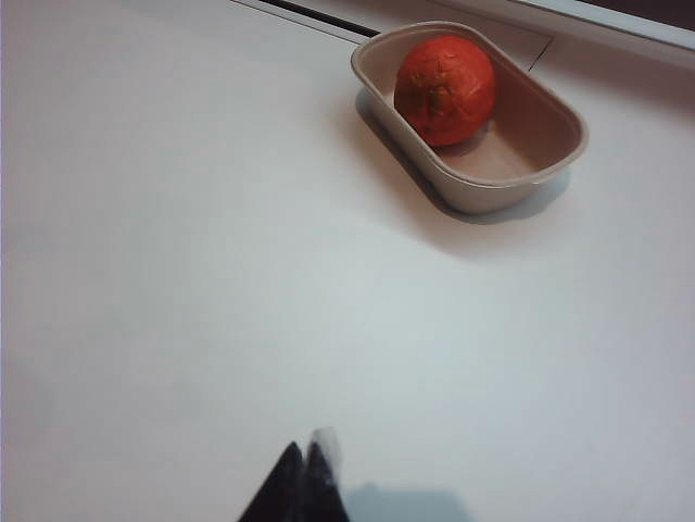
Prompt: Let me know whether point x=72, y=252 is farther from the camera than 0.7 metres. Reply YES or NO.
Response: NO

Prompt: Find an orange. Give the pixel, then the depth in m. Don't guess: give "N/A" if it isn't shown.
Response: x=444, y=88, 0.339 metres

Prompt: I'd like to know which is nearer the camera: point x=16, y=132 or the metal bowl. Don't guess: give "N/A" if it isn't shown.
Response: N/A

